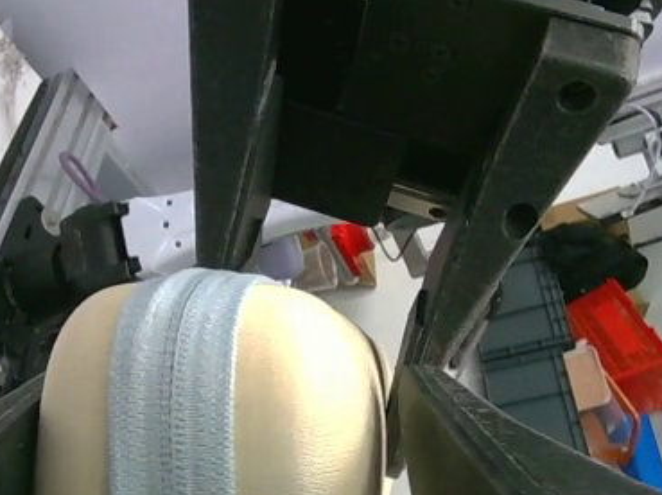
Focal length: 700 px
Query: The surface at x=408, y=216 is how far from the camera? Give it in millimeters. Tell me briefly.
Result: Depth: 229 mm.
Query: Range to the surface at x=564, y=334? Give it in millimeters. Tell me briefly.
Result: 2629 mm, roughly.
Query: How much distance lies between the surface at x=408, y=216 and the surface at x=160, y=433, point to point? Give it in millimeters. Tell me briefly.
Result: Just about 139 mm.
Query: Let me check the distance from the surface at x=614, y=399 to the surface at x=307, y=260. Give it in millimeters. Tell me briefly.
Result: Roughly 1663 mm in a straight line.
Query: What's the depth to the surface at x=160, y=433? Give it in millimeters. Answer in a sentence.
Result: I'd estimate 106 mm.
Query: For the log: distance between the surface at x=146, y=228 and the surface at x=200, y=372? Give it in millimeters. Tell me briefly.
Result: Approximately 460 mm.
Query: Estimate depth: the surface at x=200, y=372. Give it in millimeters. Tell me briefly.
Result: Somewhere near 110 mm.
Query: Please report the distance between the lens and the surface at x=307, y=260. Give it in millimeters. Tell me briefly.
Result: Looks like 1257 mm.
